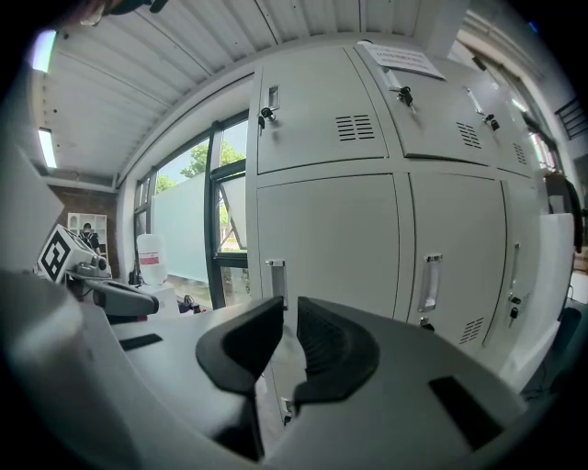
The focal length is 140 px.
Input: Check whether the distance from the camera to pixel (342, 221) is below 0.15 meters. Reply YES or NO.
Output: NO
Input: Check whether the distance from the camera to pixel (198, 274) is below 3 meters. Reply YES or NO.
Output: YES
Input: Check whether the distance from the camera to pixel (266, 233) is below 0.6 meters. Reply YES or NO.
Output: YES
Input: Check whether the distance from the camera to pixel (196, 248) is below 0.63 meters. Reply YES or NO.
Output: NO
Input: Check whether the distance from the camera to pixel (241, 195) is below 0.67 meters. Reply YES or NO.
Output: NO
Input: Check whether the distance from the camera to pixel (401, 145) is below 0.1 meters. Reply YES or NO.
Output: NO
